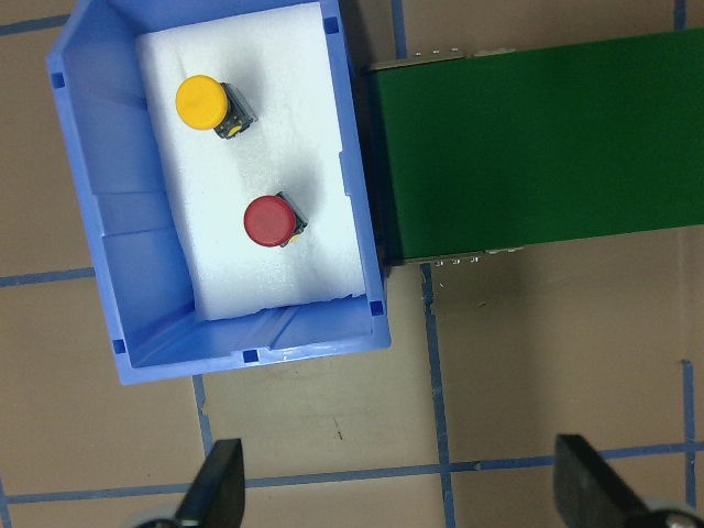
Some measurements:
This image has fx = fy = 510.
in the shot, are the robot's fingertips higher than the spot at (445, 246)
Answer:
No.
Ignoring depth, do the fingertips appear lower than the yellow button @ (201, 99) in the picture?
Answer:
Yes.
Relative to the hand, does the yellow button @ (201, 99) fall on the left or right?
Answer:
I'd say left.
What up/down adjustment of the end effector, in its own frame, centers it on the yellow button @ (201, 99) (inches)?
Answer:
Target offset 6.1 inches up.
